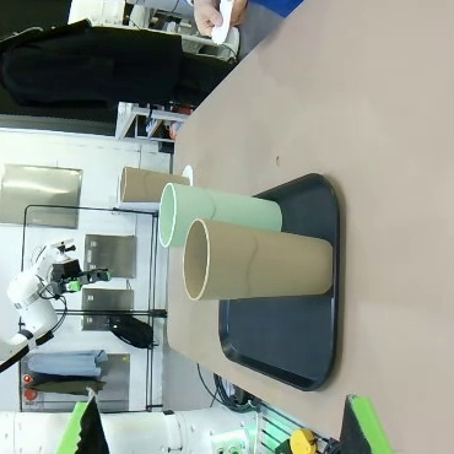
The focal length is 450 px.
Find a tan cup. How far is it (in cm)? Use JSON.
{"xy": [231, 260], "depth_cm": 43.2}
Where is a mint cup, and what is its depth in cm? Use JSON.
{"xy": [184, 203], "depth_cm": 54.6}
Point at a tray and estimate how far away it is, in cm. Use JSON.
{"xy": [286, 338], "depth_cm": 59.3}
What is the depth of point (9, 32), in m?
3.873
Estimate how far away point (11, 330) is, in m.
3.955
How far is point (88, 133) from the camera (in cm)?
417.6
